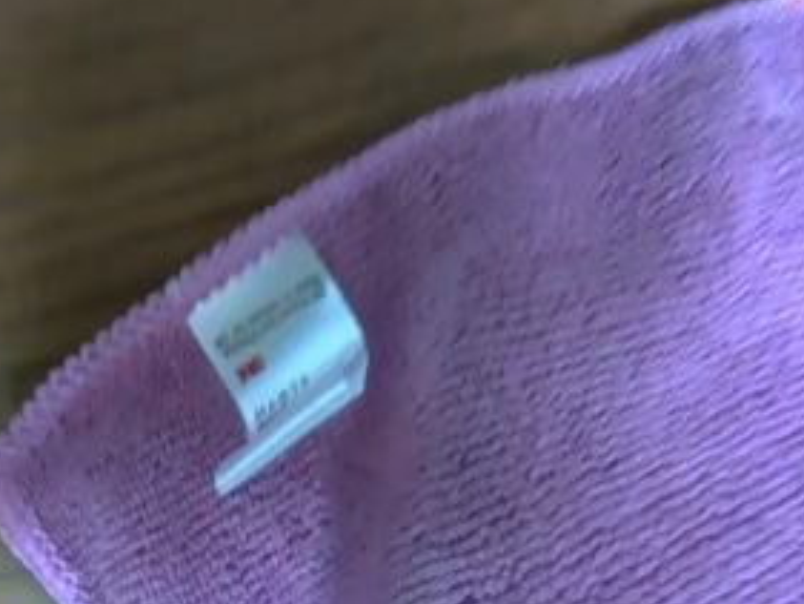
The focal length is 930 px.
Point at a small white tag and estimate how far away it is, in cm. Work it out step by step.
Position in the image: (273, 324)
Edges: (210, 295), (311, 430)
Size in pixels = √((311 − 210)² + (430 − 295)²) = 169 px
Actual size ≈ 2.3 cm
Distance = focal length × actual size / size in pixels = 930 × 2.3 / 169 = 12.7 cm
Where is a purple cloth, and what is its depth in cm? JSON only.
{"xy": [796, 470], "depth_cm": 13.4}
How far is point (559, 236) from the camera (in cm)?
13.0
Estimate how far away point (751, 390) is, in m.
0.133
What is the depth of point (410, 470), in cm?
12.5
